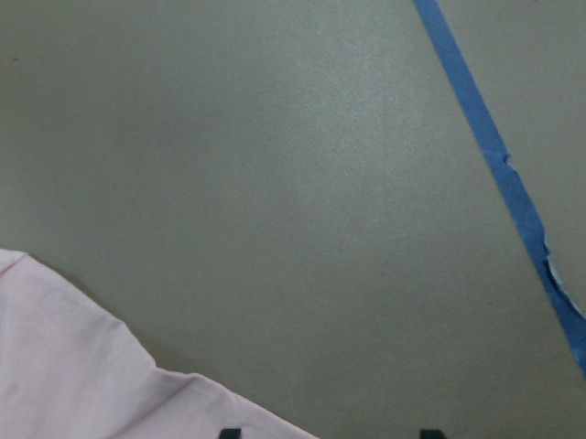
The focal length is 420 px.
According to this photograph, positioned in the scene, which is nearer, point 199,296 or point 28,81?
point 199,296

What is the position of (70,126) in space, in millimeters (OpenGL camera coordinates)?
(-118, 48, -222)

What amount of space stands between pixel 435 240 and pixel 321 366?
2.78 inches

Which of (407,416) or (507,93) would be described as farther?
(507,93)

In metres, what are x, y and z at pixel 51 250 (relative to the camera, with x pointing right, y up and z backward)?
(-0.118, -0.016, -0.206)

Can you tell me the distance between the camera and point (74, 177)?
8.43 inches

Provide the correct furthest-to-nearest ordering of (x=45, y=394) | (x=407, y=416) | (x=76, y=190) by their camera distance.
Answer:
(x=76, y=190), (x=45, y=394), (x=407, y=416)

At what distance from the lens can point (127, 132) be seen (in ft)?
0.707

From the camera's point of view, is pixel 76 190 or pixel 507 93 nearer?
pixel 507 93

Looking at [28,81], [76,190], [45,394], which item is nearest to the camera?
[45,394]

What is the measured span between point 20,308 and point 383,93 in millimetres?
200

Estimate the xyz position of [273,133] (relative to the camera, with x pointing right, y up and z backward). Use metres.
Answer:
(-0.010, 0.041, -0.203)

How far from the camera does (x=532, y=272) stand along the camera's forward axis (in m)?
0.170

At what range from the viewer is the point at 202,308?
187 millimetres

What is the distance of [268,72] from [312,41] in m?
0.027

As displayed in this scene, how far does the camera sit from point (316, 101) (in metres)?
0.203

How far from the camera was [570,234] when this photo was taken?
171 millimetres

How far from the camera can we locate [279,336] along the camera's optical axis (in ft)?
0.588

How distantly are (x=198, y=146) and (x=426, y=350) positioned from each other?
0.138m

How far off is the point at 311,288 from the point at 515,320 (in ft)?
0.267

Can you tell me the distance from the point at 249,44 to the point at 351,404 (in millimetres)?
177

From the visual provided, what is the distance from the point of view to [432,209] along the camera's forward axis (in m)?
0.182

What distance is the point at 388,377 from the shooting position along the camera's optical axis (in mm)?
169
